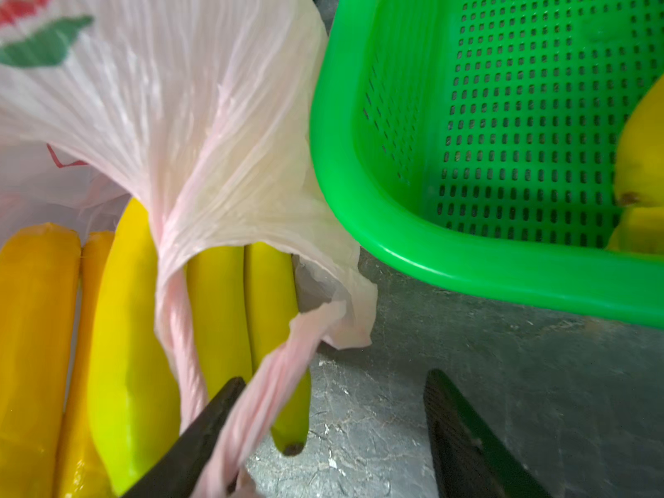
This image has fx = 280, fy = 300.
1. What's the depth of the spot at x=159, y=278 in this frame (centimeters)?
About 8.8 cm.
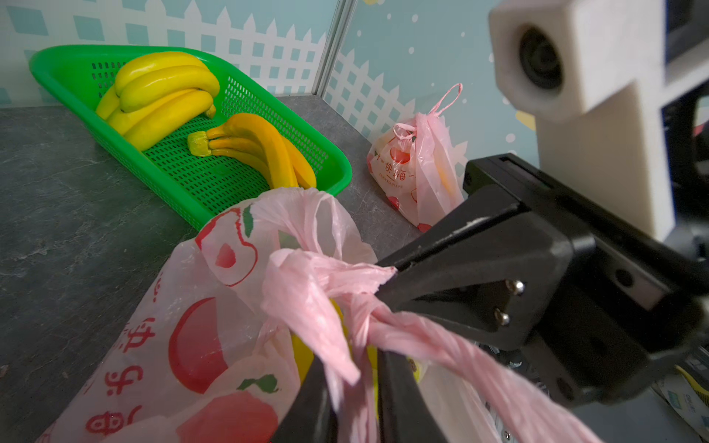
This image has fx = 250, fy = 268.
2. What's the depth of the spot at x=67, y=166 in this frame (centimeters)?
About 32.1 cm.
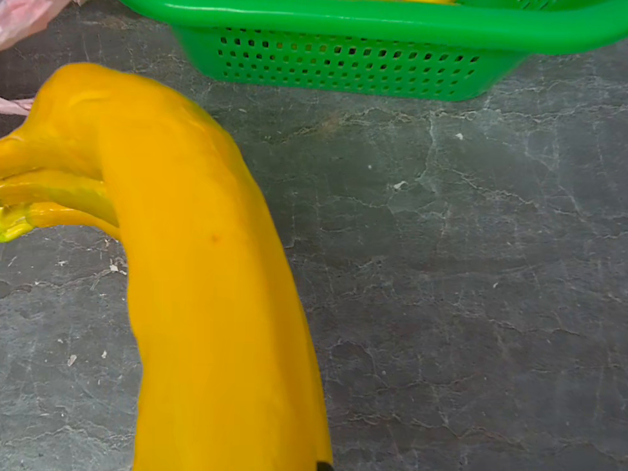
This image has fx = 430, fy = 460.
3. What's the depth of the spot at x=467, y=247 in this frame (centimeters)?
About 27.0 cm.
